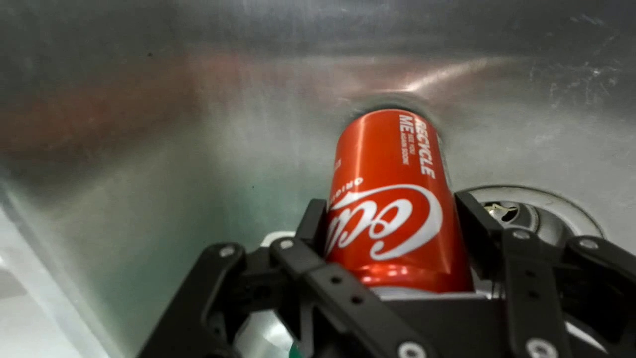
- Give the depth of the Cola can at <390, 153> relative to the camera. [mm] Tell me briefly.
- In this image, the depth of the Cola can at <390, 153> is roughly 152 mm.
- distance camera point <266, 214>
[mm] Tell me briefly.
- Looking through the camera, point <266, 214> is about 248 mm away.
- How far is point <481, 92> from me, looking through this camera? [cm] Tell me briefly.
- From where the picture was taken, point <481, 92> is about 17.4 cm away.
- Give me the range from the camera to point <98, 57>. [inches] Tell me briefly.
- Point <98, 57> has a depth from the camera of 4.8 in.
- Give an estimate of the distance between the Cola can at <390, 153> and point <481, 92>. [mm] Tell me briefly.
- The segment joining the Cola can at <390, 153> and point <481, 92> has a length of 61 mm.
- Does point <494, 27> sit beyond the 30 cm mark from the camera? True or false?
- false
